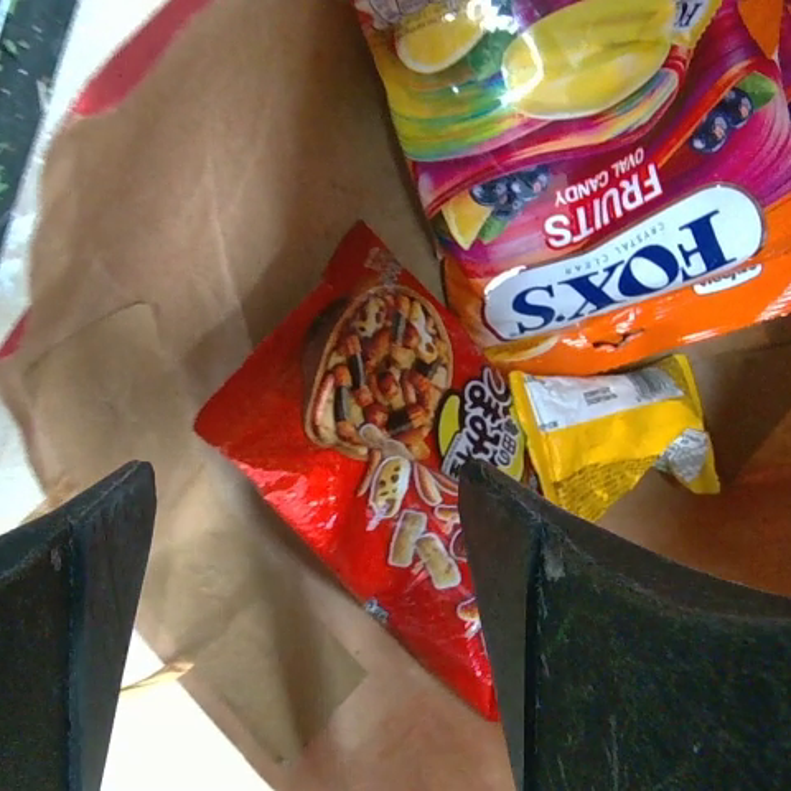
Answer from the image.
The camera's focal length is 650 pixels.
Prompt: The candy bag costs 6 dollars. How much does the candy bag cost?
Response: 6 dollars

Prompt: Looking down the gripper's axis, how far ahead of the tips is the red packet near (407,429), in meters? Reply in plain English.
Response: That'd be 0.041 metres.

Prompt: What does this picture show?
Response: A dark two-fingered gripper reaches into a brown paper bag holding a bag of Fox's candy, a red snack packet and a small yellow packet.

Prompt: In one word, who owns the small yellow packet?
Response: Unknown

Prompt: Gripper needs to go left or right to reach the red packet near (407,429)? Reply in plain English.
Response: Pretty sure it's right.

